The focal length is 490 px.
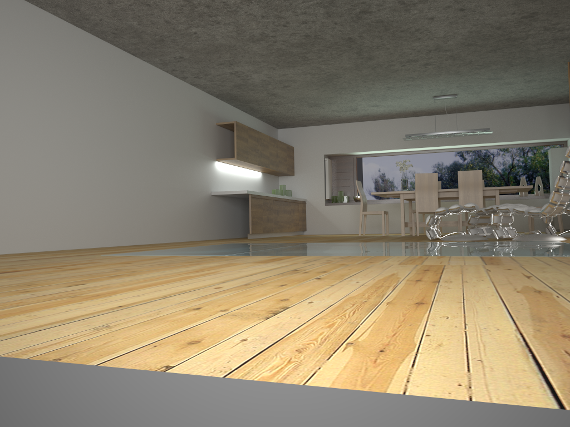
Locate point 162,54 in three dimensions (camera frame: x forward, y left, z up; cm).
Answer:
(638, 158, 186)

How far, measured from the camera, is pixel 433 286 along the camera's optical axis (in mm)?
1619

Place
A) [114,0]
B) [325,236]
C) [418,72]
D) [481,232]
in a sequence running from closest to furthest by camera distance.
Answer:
1. [114,0]
2. [481,232]
3. [418,72]
4. [325,236]

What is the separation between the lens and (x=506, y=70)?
734 centimetres

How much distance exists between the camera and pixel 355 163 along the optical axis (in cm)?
1119

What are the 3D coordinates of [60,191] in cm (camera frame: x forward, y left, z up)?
(514, 234, 7)

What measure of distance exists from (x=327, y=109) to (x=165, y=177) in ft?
12.8

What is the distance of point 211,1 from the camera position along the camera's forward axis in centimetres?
491

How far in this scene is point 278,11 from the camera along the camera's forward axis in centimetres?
517

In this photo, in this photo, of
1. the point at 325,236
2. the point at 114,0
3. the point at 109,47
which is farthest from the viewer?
the point at 325,236

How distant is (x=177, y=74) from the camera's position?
23.6 feet

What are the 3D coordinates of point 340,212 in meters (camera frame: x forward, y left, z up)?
(10.84, -1.23, -0.29)

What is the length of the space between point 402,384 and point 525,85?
8709 millimetres

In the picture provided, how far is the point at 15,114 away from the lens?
4652 mm

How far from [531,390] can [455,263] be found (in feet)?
6.48

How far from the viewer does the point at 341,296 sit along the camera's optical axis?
143cm

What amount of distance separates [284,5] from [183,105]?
2993 mm

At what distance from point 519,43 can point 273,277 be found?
18.5 feet

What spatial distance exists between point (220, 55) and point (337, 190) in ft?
18.0

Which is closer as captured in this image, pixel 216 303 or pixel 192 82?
pixel 216 303

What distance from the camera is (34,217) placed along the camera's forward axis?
15.8 ft

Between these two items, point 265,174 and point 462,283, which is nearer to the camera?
point 462,283

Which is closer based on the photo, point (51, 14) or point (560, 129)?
point (51, 14)
